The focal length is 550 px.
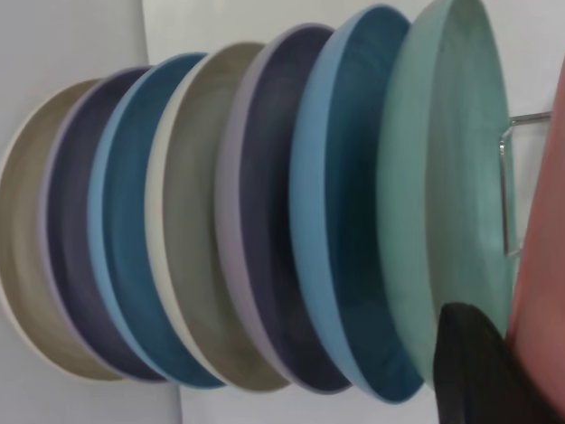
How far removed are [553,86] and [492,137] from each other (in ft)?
0.181

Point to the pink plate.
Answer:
(548,268)

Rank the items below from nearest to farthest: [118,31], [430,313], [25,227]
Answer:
[430,313], [25,227], [118,31]

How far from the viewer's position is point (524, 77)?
0.358 metres

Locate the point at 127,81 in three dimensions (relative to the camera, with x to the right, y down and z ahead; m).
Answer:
(-0.084, -0.071, 0.305)

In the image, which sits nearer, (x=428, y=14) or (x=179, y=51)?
(x=428, y=14)

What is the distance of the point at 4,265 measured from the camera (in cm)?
29.7

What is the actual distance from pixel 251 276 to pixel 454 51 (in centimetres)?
15.9

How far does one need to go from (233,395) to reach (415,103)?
1.140ft

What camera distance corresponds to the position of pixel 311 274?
0.708ft

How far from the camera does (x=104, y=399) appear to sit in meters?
0.432

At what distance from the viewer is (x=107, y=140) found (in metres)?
0.265

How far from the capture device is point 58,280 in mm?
277

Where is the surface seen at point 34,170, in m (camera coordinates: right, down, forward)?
(-0.136, -0.023, 0.309)

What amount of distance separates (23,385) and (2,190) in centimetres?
14.9

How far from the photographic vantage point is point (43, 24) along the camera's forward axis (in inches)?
15.45

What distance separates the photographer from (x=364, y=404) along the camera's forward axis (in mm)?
421

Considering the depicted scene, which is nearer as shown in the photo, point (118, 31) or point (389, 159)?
point (389, 159)
